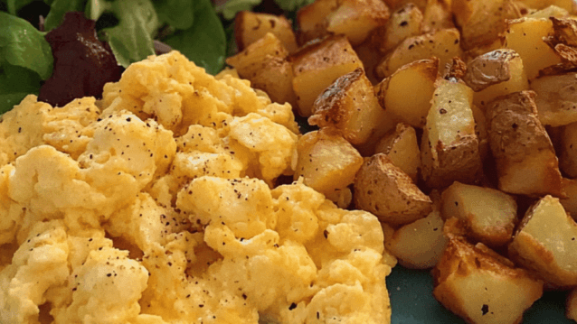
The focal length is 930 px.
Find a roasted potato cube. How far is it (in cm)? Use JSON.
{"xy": [450, 137], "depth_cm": 24.5}
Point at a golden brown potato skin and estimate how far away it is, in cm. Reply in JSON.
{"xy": [522, 147], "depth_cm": 24.0}
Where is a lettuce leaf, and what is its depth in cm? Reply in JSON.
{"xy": [5, 40], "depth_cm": 28.3}
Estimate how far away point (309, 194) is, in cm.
24.9
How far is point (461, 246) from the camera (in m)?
0.236
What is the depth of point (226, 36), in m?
0.337
